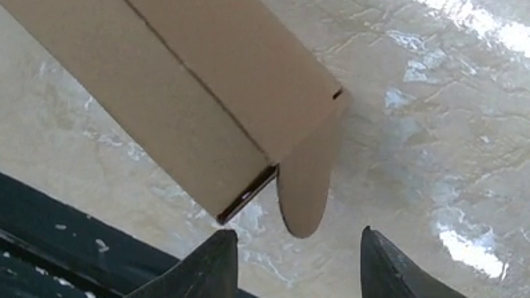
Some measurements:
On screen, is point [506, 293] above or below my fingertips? Below.
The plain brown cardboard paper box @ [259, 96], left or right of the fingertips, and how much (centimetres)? 1.1 cm to the left.
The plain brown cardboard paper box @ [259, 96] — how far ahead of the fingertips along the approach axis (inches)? About 1.4 in.
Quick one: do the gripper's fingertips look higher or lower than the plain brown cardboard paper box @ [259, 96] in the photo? Lower.
